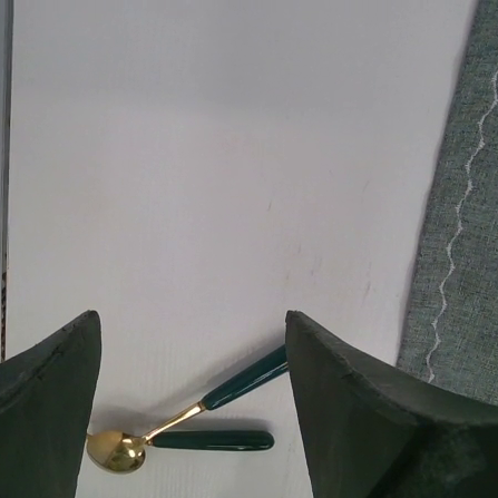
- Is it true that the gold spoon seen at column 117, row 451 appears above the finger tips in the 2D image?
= no
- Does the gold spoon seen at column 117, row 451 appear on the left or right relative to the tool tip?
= left
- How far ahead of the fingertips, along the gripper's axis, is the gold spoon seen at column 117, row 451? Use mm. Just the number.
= 18
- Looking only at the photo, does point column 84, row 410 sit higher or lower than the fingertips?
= lower
